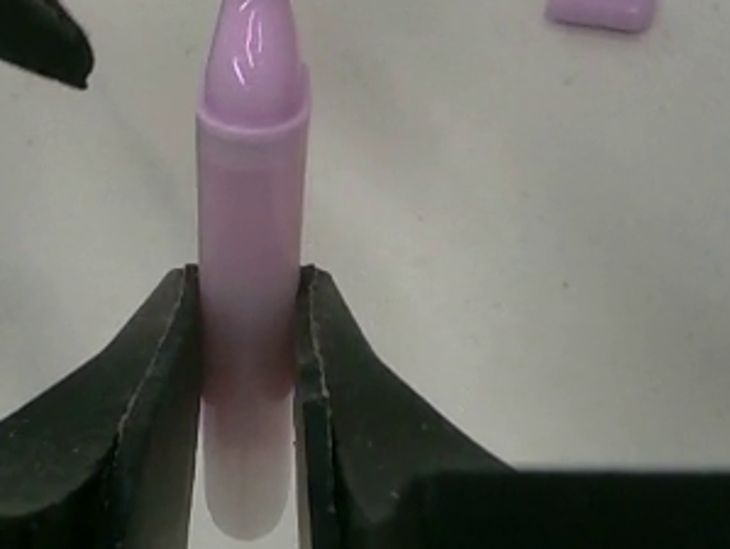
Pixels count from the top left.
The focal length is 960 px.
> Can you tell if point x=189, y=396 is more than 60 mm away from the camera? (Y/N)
Y
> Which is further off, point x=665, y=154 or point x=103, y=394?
Point x=665, y=154
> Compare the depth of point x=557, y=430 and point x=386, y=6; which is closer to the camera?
Point x=557, y=430
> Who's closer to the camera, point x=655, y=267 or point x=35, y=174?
Point x=655, y=267
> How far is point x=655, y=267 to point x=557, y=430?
70 mm
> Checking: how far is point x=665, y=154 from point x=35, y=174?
298 mm
